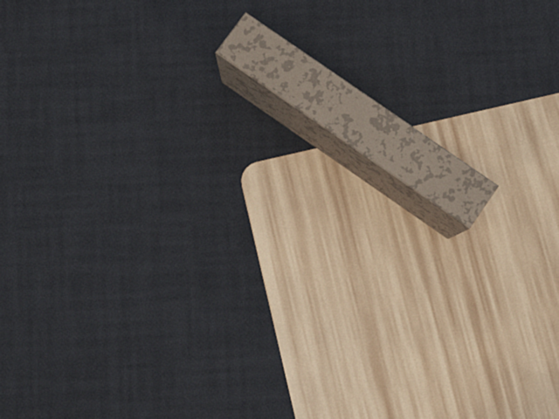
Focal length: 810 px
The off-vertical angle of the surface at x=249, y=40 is 90 deg.
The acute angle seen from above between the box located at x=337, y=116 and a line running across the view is 35 deg.
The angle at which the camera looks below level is 82 deg.
